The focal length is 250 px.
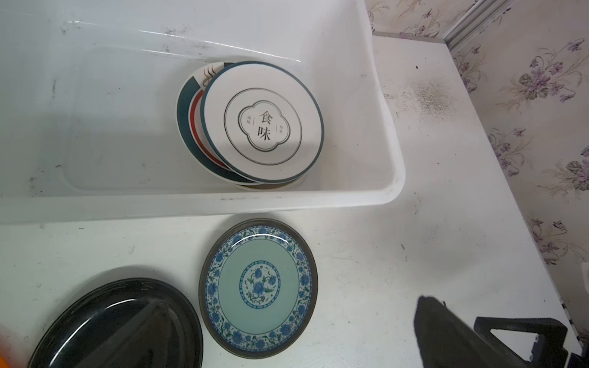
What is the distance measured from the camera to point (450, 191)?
51.0cm

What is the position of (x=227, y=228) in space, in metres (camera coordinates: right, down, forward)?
(-0.090, 0.054, 0.343)

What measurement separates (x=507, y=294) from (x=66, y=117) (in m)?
0.76

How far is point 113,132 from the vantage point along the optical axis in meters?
0.32

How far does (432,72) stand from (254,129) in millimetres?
491

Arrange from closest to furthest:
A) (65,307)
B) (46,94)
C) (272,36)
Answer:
(65,307), (46,94), (272,36)

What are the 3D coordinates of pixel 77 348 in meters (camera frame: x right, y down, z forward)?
(-0.211, 0.149, 0.255)

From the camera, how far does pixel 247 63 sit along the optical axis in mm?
377

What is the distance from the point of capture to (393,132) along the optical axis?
0.959 ft

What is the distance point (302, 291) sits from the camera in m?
0.35

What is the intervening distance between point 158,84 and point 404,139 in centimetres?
44.6

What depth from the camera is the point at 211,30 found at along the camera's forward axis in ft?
1.27

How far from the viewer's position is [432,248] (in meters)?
0.45

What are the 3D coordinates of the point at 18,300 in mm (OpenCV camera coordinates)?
(-272, 107, 257)

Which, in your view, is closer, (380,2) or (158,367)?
(158,367)

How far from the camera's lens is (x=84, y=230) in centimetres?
29.0

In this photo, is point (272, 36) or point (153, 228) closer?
point (153, 228)

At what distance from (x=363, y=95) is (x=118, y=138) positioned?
321 millimetres

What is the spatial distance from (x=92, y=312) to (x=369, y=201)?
29.7 cm

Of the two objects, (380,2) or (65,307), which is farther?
(380,2)

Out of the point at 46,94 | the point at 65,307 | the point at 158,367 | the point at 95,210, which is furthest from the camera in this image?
the point at 46,94

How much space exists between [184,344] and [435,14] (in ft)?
2.66

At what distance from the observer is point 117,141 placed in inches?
12.71
